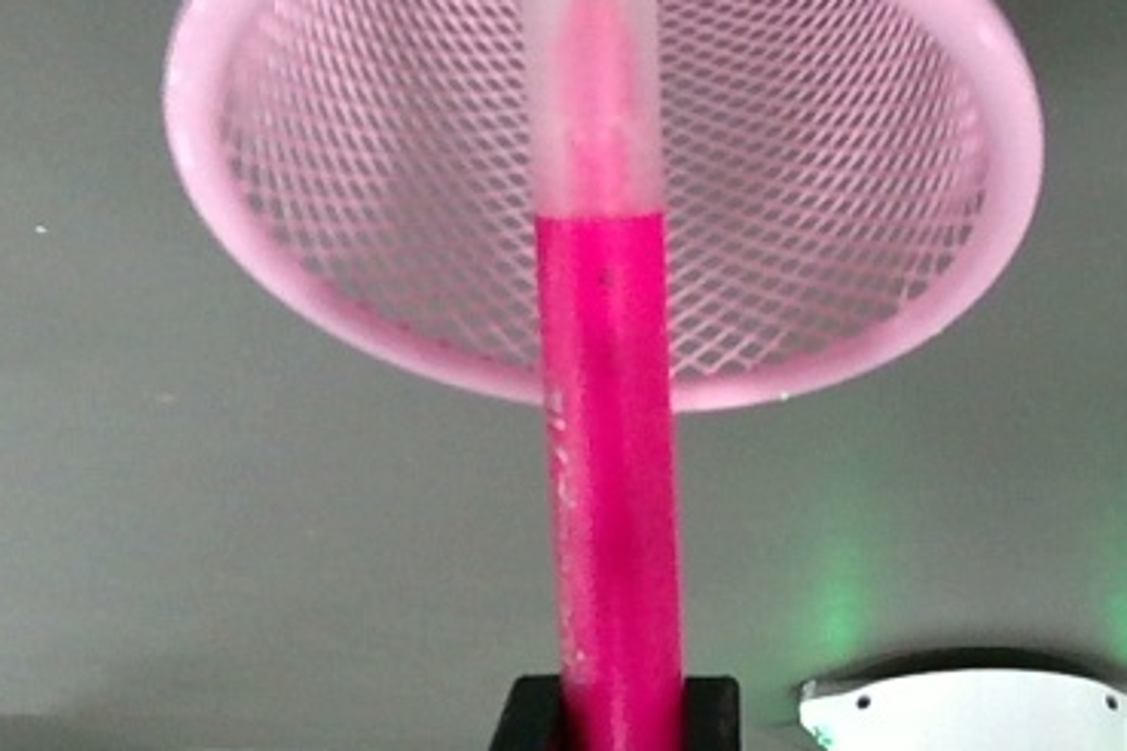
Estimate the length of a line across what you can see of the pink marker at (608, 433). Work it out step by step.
Real span ≈ 1.4 cm
Edge pixels: (547, 436), (673, 430)
Apparent span = √((673 − 547)² + (436 − 430)²) = 126 px
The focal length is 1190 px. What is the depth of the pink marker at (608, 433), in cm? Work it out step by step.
Distance = focal length × real span / apparent span = 1190 × 1.4 / 126 = 13.2 cm
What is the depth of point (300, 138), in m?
0.14
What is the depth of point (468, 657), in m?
0.62
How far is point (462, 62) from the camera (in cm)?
17.0
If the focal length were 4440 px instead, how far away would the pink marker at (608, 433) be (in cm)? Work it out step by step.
Distance = focal length × real span / apparent span = 4440 × 1.4 / 126 = 49.3 cm
